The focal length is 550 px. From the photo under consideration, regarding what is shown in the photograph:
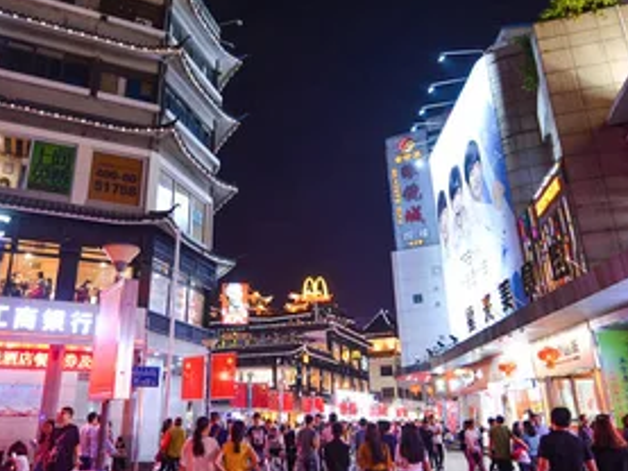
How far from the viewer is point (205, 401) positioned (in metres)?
25.7

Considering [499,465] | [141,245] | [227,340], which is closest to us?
[499,465]

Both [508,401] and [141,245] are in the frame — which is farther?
[508,401]

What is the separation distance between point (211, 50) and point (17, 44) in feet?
39.1

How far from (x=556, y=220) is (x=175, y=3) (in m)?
22.4

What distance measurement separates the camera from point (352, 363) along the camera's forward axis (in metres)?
74.4

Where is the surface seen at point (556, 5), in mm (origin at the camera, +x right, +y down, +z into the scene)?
(10219, -9875, 23972)

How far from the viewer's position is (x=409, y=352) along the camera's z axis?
5375 centimetres

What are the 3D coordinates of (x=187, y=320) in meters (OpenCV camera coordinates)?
(-6.47, 4.20, 27.28)

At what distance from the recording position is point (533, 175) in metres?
26.3

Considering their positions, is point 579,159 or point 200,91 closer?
point 579,159

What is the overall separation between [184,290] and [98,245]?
565 cm

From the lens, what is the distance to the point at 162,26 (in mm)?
28936

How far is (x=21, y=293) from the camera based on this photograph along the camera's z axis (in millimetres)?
21693

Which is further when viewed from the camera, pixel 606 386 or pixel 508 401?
pixel 508 401

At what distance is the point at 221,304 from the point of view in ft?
123

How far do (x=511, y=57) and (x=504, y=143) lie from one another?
473 centimetres

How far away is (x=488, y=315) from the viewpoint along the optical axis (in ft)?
106

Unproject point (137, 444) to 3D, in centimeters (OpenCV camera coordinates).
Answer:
(-740, 862, 2255)

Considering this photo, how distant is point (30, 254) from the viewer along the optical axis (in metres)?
22.1

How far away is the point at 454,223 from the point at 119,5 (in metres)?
25.9

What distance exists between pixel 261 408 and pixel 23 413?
2973 centimetres

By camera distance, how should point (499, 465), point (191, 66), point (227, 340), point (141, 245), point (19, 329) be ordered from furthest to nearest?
point (227, 340)
point (191, 66)
point (141, 245)
point (19, 329)
point (499, 465)
